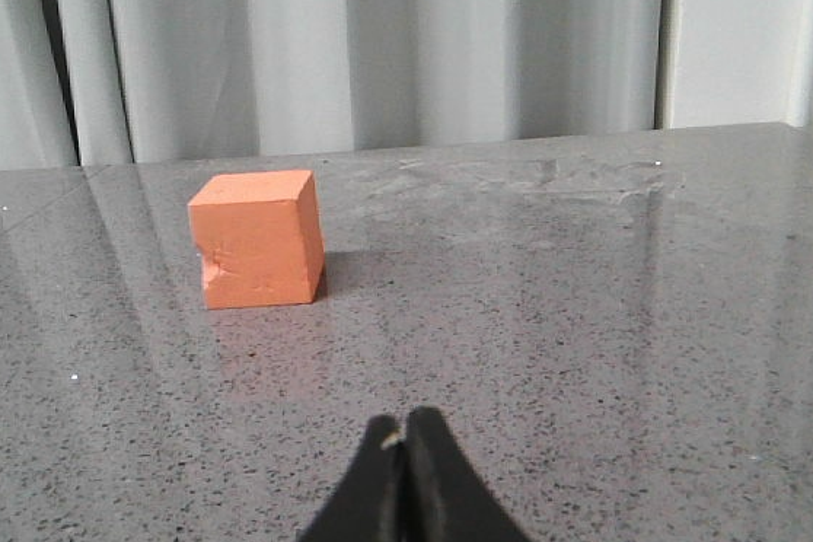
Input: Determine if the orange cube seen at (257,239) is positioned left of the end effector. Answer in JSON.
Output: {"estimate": true}
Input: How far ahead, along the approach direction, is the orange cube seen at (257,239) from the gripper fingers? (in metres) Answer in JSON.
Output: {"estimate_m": 0.267}
